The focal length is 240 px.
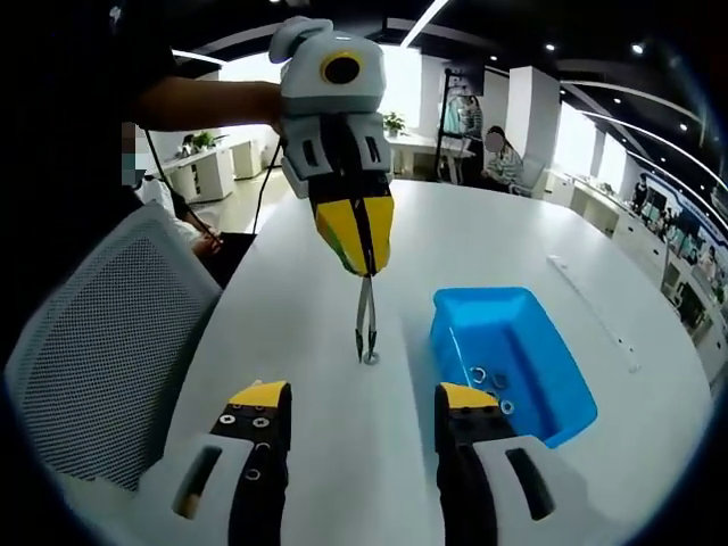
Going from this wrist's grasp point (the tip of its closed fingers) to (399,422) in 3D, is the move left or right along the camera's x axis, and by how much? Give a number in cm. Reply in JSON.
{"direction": "right", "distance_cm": 2.4}

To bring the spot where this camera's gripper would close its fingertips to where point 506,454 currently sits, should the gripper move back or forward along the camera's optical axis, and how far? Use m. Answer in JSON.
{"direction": "back", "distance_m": 0.077}

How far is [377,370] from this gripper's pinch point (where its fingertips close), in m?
0.09

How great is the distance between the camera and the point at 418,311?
27.3cm

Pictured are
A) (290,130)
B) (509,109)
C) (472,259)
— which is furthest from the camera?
(509,109)

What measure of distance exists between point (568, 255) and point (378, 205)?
536 millimetres

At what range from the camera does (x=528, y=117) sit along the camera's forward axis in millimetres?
2535

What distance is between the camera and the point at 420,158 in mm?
2525

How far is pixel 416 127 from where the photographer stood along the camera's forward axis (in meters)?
3.31

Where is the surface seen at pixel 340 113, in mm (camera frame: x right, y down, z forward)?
(-19, -127, 153)

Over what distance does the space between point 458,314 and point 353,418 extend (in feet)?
0.48

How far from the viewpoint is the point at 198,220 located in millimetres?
788

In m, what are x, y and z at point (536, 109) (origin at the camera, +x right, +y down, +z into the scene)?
(2.778, -2.738, 2.416)

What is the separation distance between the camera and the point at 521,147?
2914 mm

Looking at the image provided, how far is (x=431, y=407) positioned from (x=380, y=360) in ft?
0.22

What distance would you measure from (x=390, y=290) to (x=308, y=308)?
103 mm

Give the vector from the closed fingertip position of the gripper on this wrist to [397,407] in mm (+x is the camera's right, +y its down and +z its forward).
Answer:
(23, 47, 54)

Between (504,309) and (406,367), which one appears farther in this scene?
(504,309)

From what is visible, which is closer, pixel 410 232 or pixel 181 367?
pixel 181 367

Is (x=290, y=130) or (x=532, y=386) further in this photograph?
(x=532, y=386)

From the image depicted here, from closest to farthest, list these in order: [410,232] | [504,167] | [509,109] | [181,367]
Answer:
[181,367]
[410,232]
[504,167]
[509,109]

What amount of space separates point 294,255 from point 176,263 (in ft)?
0.58

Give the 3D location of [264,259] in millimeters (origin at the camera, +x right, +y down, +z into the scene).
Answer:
(-154, -28, 345)

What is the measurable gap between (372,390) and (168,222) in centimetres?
29.8

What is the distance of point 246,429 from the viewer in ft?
0.22

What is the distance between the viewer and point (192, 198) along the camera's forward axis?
2.80 metres

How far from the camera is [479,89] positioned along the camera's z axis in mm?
1192
